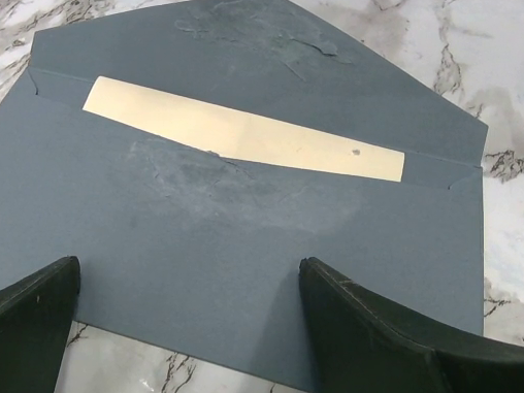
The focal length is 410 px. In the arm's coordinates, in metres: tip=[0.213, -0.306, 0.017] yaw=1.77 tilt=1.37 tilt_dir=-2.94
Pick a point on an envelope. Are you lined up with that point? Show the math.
Envelope: at (190, 237)
Going straight down, the gripper lands at: (189, 271)
Offset right in the picture ≈ 0.001 m
Offset up in the picture ≈ 0.013 m
Picture right, in the arm's axes = (cos(yaw), sin(yaw)) = (cos(1.77), sin(1.77)) = (-0.198, 0.980)
Picture up, in the arm's axes = (-sin(yaw), cos(yaw)) = (-0.980, -0.198)
Move = offset right * picture right + offset up * picture up = 0.001 * (-0.198, 0.980) + 0.013 * (-0.980, -0.198) = (-0.013, -0.002) m
Target = tip + move = (0.213, -0.306) + (-0.013, -0.002) = (0.200, -0.308) m
Distance to move = sqrt((-0.013)^2 + (-0.002)^2) = 0.013 m
Lined up (within 0.02 m)? 0.013 < 0.02, so yes
